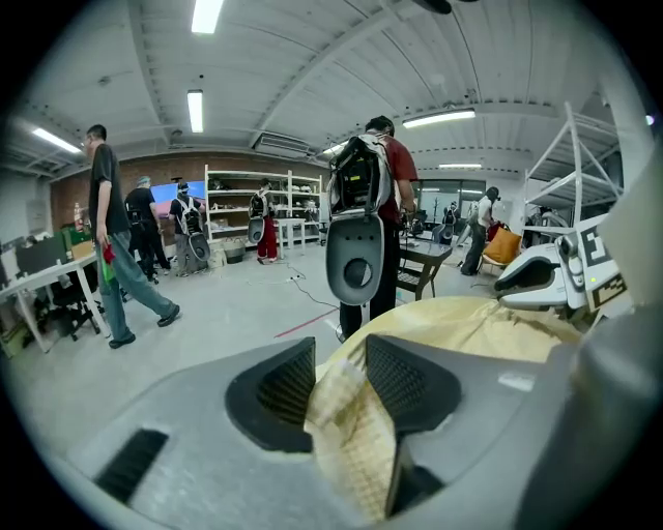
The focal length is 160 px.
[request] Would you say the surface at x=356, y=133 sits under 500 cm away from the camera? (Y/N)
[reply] Y
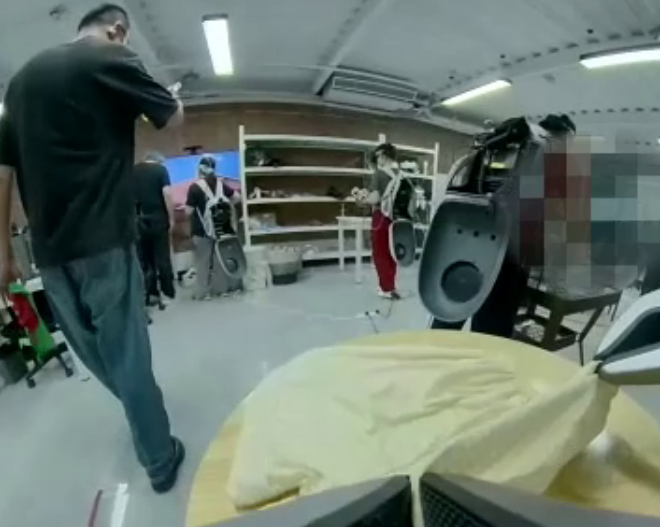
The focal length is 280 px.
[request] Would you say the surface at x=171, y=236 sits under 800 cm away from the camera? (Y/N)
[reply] Y
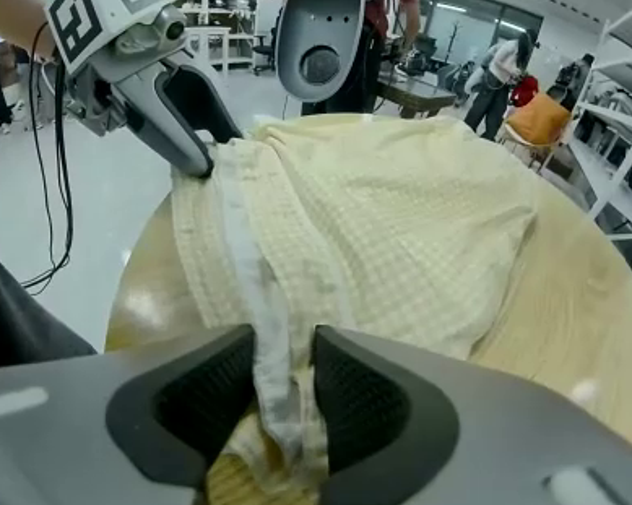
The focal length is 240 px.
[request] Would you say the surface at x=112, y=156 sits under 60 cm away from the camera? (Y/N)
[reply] N
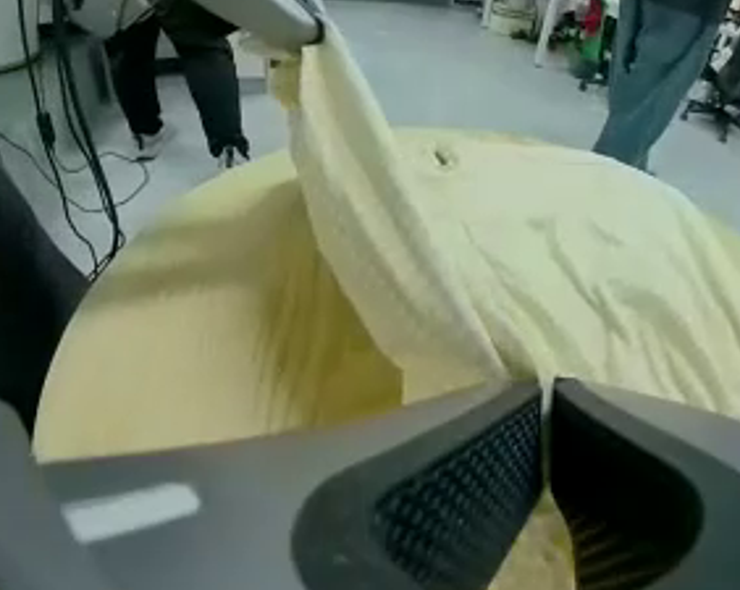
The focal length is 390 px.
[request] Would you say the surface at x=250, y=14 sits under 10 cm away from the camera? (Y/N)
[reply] N
